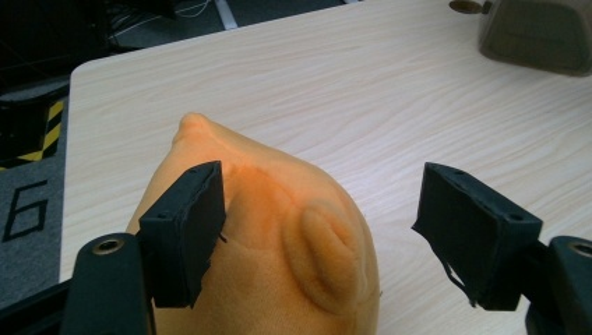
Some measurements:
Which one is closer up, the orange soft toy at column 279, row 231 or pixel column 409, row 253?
That's the orange soft toy at column 279, row 231.
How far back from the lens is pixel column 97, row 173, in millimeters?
271mm, roughly.
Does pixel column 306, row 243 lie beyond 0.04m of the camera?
yes
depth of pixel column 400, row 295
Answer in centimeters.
Looks like 20.3cm.
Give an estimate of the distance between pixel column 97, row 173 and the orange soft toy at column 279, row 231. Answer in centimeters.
About 23.9cm apart.
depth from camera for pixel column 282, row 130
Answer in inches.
Estimated at 11.8in.
